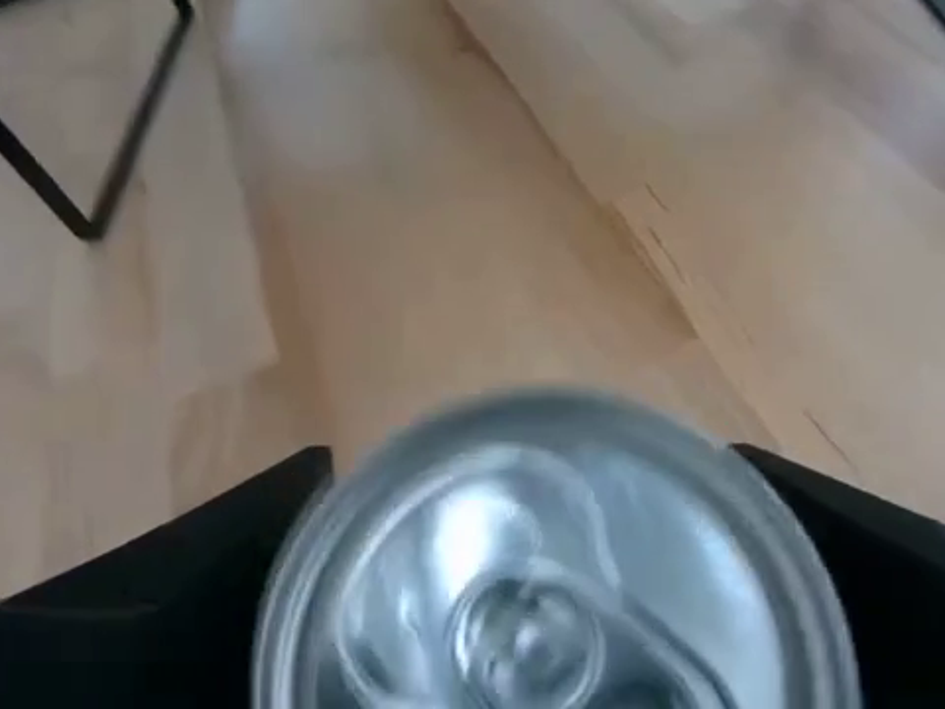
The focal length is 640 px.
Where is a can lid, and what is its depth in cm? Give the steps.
Position in the image: (556, 560)
Endpoints: (286, 549), (814, 549)
Size in the image = 814 - 286 = 528 px
Physical size ≈ 6.1 cm
Depth = focal length * physical size / size in the image = 640 * 6.1 / 528 = 7.4 cm
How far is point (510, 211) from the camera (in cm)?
26.3
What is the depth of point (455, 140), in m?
0.294
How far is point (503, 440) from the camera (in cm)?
7.9
